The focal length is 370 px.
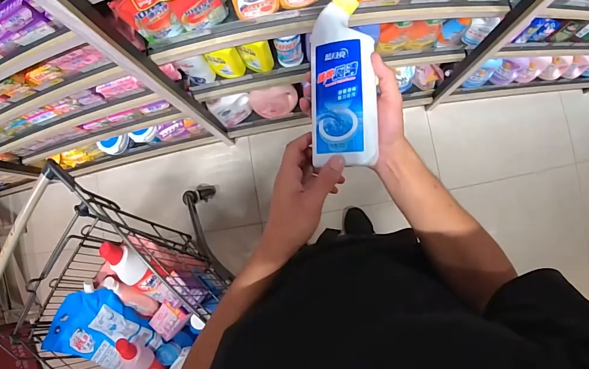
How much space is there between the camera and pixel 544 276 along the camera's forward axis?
347mm

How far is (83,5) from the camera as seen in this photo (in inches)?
18.06

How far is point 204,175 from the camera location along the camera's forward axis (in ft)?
5.210

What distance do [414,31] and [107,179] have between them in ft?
4.866

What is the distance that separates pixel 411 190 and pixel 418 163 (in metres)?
0.037

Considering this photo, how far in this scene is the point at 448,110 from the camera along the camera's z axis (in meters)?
1.559

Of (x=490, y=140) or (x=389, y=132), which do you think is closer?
(x=389, y=132)

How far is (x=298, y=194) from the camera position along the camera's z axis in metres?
0.414

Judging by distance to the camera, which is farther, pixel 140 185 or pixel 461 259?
pixel 140 185

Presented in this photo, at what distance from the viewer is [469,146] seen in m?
1.576

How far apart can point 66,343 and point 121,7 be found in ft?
2.660

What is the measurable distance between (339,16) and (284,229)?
0.274 m

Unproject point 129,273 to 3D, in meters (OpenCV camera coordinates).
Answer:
(-0.389, 0.207, 0.776)

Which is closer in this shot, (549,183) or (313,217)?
(313,217)

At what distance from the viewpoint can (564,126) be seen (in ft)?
4.989

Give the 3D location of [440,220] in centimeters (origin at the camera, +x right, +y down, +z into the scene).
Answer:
(17.5, 4.4, 41.6)

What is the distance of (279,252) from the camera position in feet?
1.363

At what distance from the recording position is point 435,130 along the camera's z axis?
1572mm

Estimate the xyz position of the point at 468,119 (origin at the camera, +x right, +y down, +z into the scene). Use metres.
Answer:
(0.820, -0.310, 1.579)

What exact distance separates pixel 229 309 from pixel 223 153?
1.254 m

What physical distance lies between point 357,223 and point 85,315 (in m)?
1.086
